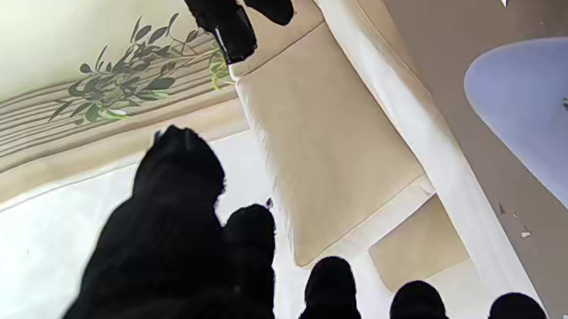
Is pixel (487,214) nearer than 30 centimetres to the camera or not? (Y/N)
N
Which lies at a shorter distance from the camera: pixel (260,156) or pixel (436,169)?
pixel (436,169)
How far does the camera sit from pixel (380,70) (cm)?
about 69.3 centimetres
Tell me the distance from the viewpoint to pixel (458,97). [cm]
about 51.3 centimetres
Tell me the distance between the camera and pixel (371,108). [cm]
about 67.1 centimetres
what depth is pixel (438,88) at
[cm]
about 58.8 centimetres
Please determine how far apart pixel (371,108) and pixel (438,88) are. [cm]
about 11.9 centimetres
